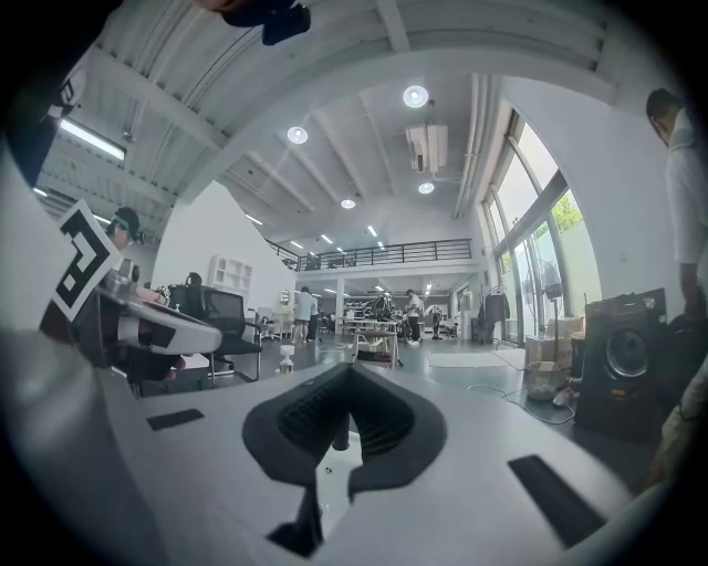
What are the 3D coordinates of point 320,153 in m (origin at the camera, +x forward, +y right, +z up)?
(4.624, -1.058, 4.186)

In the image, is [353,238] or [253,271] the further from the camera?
[353,238]

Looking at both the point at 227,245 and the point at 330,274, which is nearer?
the point at 227,245

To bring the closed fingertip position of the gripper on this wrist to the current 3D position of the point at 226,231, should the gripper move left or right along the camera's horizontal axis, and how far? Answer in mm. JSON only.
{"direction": "left", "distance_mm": 3071}

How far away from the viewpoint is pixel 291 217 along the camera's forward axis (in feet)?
25.981

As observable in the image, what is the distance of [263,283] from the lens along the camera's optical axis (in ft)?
14.362

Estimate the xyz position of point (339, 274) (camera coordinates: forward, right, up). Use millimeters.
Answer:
(6731, -554, 262)

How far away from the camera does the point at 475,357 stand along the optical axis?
2590 millimetres

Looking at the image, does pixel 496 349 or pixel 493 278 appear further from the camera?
pixel 493 278

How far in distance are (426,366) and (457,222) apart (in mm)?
5367

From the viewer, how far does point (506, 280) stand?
11.133ft

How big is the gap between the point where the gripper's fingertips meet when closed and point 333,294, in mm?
6971

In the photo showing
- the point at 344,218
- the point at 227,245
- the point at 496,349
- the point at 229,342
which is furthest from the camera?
the point at 344,218

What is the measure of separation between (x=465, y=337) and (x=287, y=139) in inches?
330.91

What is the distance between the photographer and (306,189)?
6.182m

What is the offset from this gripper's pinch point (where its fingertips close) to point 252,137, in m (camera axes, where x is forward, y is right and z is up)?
(1.026, -0.927, 1.398)

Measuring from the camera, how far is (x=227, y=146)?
115.9 centimetres

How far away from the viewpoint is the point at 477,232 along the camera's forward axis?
14.670 feet

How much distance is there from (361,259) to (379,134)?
14.909ft

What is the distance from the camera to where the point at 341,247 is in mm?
7787

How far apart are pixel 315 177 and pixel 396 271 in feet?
14.893

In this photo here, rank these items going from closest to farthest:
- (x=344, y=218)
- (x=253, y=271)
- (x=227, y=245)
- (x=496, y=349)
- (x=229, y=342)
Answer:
(x=229, y=342)
(x=496, y=349)
(x=227, y=245)
(x=253, y=271)
(x=344, y=218)

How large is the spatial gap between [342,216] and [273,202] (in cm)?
318.9

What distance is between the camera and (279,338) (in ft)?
14.561

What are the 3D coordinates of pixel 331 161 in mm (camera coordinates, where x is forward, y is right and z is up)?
(4977, -729, 4076)

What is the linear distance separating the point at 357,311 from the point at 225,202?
18.593 ft

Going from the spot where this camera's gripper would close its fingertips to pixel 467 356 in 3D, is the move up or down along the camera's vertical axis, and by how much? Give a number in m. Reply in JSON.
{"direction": "down", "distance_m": 1.429}
